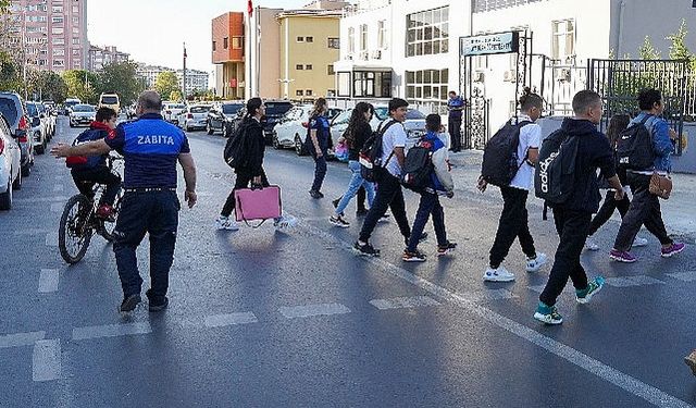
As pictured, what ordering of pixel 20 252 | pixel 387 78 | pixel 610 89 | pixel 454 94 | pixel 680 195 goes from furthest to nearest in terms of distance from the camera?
pixel 387 78 > pixel 454 94 > pixel 610 89 > pixel 680 195 > pixel 20 252

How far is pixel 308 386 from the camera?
208 inches

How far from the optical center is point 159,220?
7.05m

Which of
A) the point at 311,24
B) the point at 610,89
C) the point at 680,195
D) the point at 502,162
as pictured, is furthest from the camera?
the point at 311,24

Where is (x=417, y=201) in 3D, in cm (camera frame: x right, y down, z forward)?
(117, -4, 1460)

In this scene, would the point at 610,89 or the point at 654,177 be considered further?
the point at 610,89

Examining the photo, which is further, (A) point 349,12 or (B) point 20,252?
(A) point 349,12

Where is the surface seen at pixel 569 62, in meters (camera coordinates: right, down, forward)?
(7.21, -4.61, 28.05)

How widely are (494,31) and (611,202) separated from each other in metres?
23.4

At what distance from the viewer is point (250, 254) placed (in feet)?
31.6

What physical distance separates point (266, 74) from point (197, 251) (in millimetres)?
66005

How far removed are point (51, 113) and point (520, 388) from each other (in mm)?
37051

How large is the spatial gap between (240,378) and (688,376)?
2.85 metres

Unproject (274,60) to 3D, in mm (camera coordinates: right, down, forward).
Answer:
(-6403, -12522, 75062)

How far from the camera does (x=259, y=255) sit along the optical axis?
31.4 ft

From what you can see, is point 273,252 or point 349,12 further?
point 349,12

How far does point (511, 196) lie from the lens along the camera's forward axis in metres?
8.10

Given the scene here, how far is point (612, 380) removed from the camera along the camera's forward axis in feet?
17.7

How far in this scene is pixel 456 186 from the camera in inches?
675

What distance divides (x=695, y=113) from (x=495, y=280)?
1273 centimetres

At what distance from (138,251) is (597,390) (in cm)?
595

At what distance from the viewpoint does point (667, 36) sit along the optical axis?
27.5 meters

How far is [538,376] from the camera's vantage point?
215 inches
